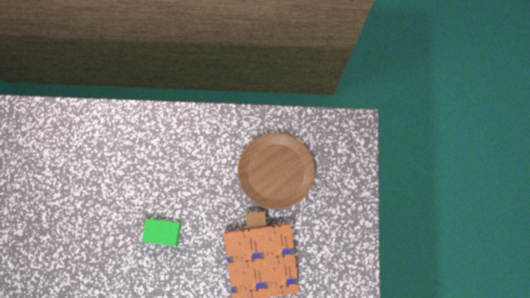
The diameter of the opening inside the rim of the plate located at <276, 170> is 18.0 cm.
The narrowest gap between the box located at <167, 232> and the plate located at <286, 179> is 16.5 cm.
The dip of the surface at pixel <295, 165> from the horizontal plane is 0°.
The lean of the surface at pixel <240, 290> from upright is 74°.
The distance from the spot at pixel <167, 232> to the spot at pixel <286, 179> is 30.4 cm.
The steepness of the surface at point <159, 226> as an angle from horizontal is 0°.
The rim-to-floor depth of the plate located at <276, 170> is 1.3 cm.
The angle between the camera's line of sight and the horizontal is 78°.
